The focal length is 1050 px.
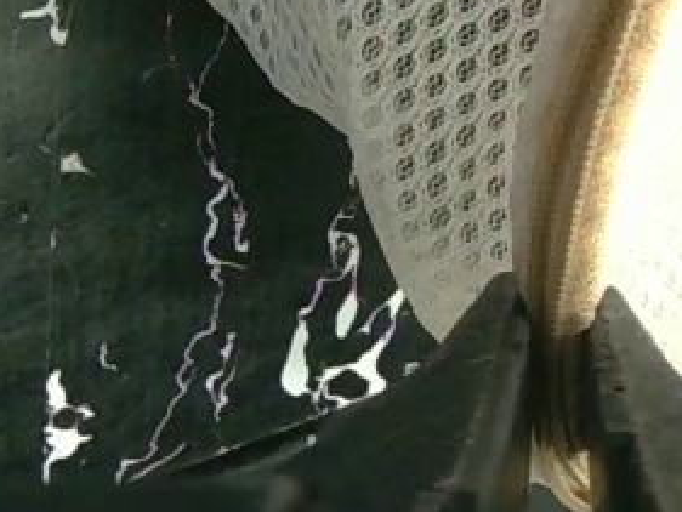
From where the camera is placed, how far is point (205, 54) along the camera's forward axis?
0.763 ft

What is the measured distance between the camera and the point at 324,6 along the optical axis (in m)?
0.156

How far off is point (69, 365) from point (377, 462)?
0.595 feet

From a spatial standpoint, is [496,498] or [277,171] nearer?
[496,498]

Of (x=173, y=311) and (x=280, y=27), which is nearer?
(x=280, y=27)

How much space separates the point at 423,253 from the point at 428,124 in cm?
2.1

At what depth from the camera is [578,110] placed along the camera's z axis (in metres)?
0.113

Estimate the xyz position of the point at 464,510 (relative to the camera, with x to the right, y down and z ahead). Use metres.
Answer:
(0.009, 0.017, 0.073)

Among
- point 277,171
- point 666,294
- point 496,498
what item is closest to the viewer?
point 496,498

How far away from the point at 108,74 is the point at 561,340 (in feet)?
0.428

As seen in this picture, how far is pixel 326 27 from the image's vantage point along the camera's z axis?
157 millimetres

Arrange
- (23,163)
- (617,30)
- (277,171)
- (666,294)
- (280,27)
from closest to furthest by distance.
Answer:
(617,30) < (666,294) < (280,27) < (23,163) < (277,171)

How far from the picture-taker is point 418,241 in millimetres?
161

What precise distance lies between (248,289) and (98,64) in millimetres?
77

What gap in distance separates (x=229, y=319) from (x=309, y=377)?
40mm

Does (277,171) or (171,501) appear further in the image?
(277,171)

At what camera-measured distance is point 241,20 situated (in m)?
0.197

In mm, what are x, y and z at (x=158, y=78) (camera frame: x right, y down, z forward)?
(-36, -37, 229)

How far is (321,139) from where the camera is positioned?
0.867ft

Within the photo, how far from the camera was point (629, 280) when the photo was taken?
0.140m

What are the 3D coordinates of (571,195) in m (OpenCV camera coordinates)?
(0.026, -0.007, 0.117)

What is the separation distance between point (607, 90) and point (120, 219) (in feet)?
0.499

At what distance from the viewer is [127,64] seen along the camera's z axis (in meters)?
0.223
